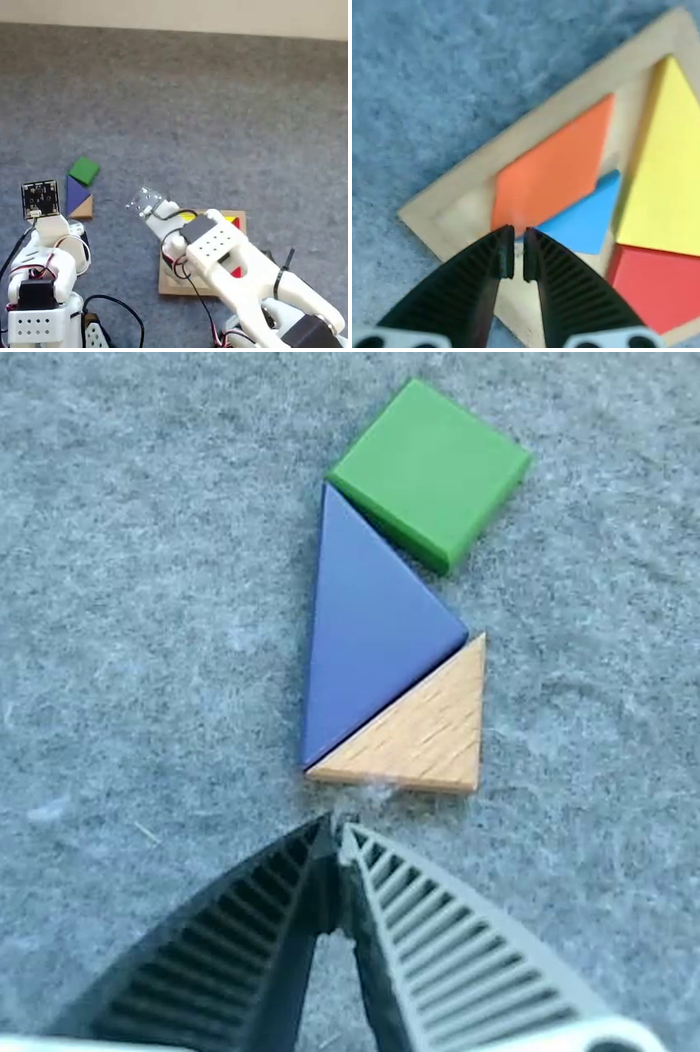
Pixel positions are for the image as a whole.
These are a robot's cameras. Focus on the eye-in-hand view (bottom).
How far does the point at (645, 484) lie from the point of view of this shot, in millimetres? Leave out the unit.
176

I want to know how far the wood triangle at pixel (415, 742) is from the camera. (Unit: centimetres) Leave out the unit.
15.2

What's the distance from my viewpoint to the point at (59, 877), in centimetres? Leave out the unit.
14.8

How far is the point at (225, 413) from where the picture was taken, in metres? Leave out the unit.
0.175

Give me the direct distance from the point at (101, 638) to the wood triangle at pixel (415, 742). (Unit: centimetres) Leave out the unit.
6.9

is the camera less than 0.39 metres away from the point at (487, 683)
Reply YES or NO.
YES

